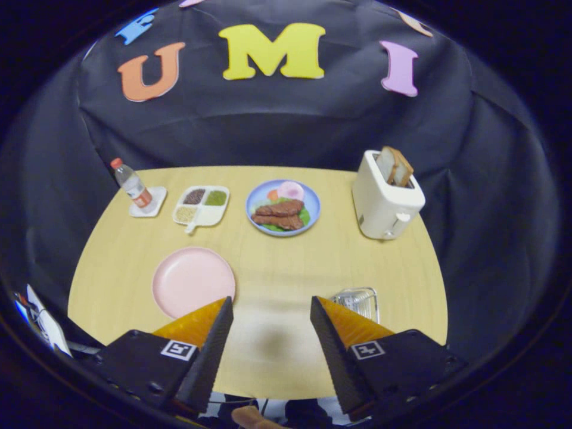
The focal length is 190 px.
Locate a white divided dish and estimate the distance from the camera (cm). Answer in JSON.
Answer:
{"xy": [202, 205], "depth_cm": 52.2}

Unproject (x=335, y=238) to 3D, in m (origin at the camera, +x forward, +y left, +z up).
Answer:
(0.475, -0.125, -0.068)

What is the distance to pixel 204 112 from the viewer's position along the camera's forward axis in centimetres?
57.0

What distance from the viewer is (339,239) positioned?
47.1 cm

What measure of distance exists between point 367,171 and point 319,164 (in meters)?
0.353

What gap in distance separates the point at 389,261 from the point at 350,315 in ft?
1.285

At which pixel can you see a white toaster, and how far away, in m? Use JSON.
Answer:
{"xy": [385, 199], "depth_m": 0.366}

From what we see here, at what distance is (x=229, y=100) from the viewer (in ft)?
1.774

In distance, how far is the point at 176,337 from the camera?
6.9 centimetres

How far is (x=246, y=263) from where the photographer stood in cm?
42.5

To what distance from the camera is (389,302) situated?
1.154ft

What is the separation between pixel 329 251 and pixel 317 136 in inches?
19.43

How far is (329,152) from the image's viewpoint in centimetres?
72.4

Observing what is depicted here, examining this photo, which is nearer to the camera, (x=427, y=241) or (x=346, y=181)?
(x=427, y=241)

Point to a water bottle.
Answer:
[131, 185]

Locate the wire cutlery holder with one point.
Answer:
[358,301]

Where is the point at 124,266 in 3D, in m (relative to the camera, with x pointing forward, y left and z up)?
(0.381, 0.460, -0.170)

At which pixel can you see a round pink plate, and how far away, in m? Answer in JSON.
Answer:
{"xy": [192, 280], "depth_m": 0.378}

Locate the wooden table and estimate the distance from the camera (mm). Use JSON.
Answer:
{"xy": [274, 263], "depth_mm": 426}

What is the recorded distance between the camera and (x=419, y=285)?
373 mm

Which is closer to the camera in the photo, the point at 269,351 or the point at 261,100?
the point at 269,351

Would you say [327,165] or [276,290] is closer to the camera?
[276,290]

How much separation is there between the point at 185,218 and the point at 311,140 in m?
0.547
